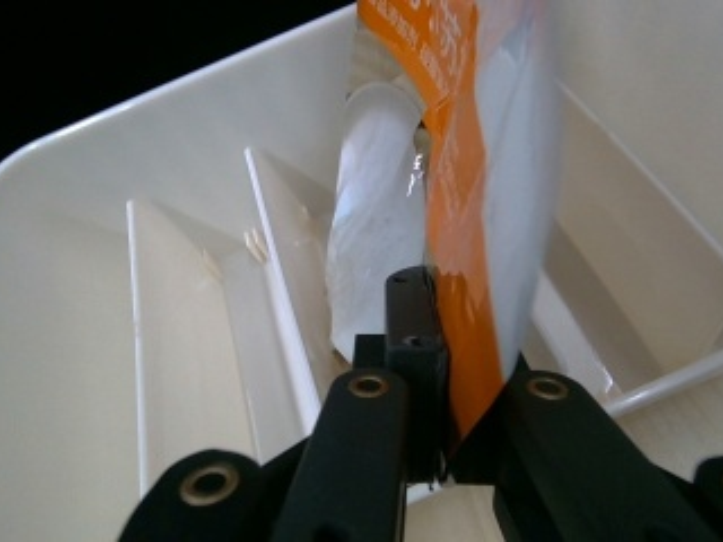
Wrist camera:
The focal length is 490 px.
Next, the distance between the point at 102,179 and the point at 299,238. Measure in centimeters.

About 7.6 cm apart.

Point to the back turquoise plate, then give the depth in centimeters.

This photo doesn't show any back turquoise plate.

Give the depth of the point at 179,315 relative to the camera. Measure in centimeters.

It's about 18.4 cm away.

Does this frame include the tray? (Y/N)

Y

